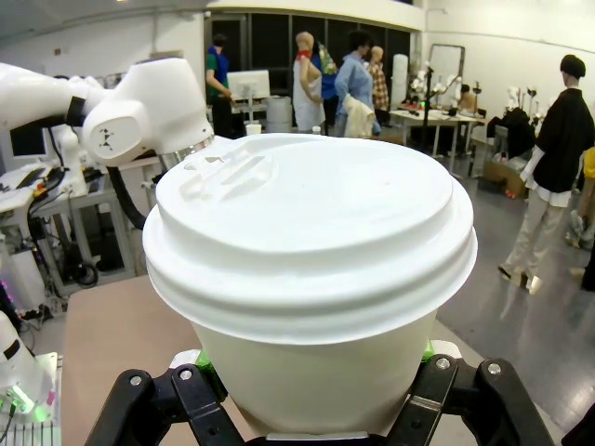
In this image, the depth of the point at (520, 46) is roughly 4.60 m.
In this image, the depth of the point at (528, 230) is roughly 2.13 m.
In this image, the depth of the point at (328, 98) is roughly 3.72 m.
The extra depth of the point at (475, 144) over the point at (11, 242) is 3.80 m.
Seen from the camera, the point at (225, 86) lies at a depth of 4.08 m.
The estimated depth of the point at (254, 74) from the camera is 4.56 m.
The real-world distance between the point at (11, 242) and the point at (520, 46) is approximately 7.55 m.
